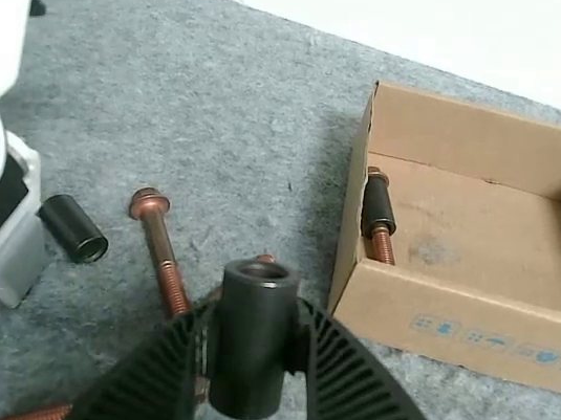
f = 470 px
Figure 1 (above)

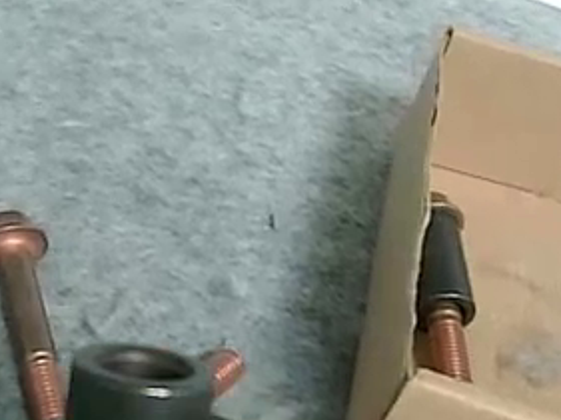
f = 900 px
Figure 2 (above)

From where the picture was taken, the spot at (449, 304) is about 0.26 m away.
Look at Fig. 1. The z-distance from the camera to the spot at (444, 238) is 0.27 m.
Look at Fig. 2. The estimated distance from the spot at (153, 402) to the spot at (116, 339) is 0.13 m.
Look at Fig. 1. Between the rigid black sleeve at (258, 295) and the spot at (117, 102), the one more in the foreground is the rigid black sleeve at (258, 295).
